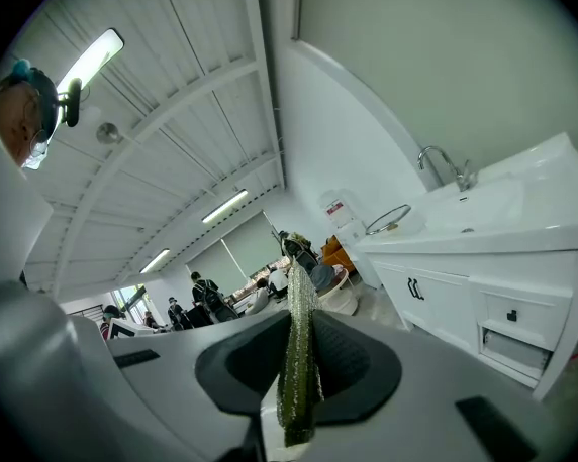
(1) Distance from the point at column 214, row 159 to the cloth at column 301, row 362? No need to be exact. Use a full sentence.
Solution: The straight-line distance between the cloth at column 301, row 362 and the point at column 214, row 159 is 3.0 m.
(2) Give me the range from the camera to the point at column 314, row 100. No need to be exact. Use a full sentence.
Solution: The scene depth at the point at column 314, row 100 is 1.2 m.
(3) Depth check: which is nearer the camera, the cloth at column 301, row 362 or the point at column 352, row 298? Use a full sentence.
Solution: Between the cloth at column 301, row 362 and the point at column 352, row 298, the one more in the foreground is the cloth at column 301, row 362.
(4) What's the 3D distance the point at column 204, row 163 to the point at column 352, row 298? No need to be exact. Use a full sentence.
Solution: Going straight from the point at column 204, row 163 to the point at column 352, row 298 covers 3.0 m.
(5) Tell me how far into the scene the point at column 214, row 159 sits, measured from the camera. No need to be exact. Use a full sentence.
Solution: Looking through the camera, the point at column 214, row 159 is about 2.4 m away.
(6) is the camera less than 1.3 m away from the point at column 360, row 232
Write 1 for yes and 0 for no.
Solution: 0
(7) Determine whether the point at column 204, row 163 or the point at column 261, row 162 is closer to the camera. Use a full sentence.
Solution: When the point at column 204, row 163 and the point at column 261, row 162 are compared by distance to the camera, the closer is the point at column 204, row 163.
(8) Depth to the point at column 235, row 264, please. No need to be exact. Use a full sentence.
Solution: The point at column 235, row 264 sits 4.9 m from the camera.
